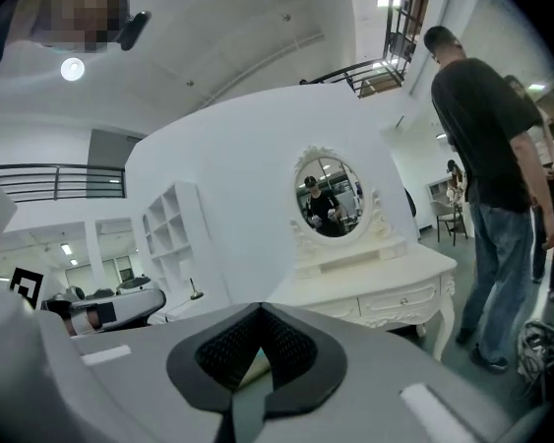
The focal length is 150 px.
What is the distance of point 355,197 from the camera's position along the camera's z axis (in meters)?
0.943

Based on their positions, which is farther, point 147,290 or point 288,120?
point 288,120

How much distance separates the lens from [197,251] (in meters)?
1.215

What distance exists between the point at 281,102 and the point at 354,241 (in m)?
1.210

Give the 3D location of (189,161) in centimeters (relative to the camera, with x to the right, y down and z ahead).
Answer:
(-97.4, -68.5, 144.3)

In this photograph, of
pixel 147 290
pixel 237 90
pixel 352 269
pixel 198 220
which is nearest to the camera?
pixel 147 290

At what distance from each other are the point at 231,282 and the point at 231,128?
1475 mm

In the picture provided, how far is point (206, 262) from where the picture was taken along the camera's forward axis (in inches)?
49.95

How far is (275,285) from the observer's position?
117.2 cm

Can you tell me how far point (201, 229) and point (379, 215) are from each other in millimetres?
1477

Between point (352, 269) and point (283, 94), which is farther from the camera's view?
point (283, 94)

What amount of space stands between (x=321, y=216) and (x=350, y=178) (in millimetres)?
325

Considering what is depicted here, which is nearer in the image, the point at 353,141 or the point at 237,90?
the point at 353,141

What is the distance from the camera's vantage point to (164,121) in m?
3.352

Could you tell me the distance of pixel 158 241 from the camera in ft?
4.701

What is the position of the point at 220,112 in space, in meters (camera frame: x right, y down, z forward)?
(-0.551, -1.131, 1.270)

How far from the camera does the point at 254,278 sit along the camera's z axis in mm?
1234

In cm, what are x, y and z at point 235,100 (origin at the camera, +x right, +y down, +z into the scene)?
(-38.0, -120.0, 120.4)

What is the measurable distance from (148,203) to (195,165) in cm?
124.0

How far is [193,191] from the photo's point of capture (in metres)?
1.374

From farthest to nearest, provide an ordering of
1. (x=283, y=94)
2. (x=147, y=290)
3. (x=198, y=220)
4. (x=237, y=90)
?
(x=237, y=90)
(x=198, y=220)
(x=283, y=94)
(x=147, y=290)

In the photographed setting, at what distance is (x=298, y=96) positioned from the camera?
1006 mm

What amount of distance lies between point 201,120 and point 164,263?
1.706 m
